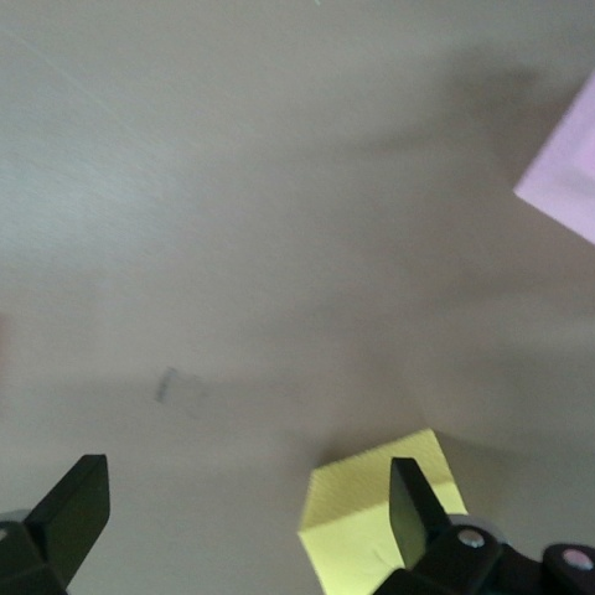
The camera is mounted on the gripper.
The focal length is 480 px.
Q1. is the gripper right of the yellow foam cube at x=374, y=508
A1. No

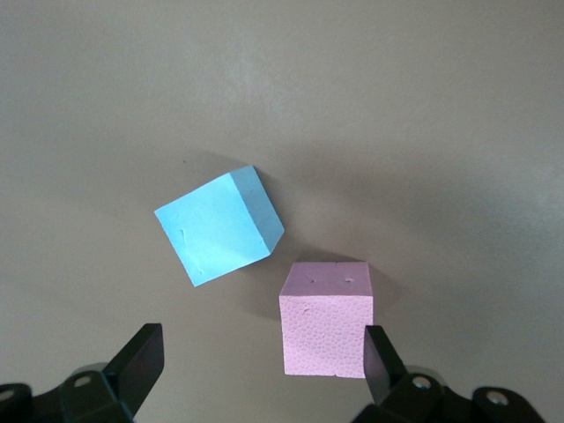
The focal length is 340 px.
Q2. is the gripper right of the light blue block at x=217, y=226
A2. Yes

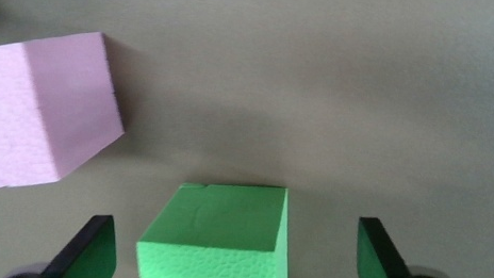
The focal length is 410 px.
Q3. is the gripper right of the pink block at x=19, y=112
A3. Yes

